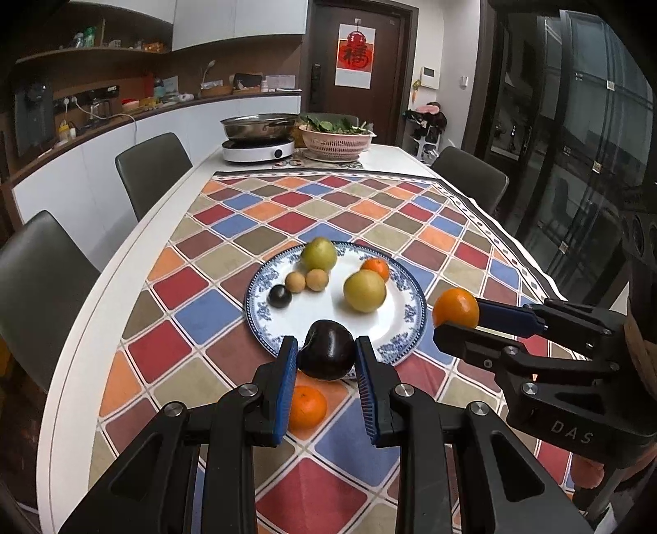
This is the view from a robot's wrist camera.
more remote of the steel pan at <257, 129> and the dark plum at <280, 297>: the steel pan
the blue-and-white plate at <411, 329> camera range: 27.2 cm
the point at <175, 116> distance to camera: 124.1 cm
distance the blue-and-white plate at <411, 329> to the point at <458, 161>: 81.9 cm
estimated depth of the point at <131, 383>: 19.8 cm
relative depth the point at <458, 161> wrt the point at <274, 365>: 68.5 cm
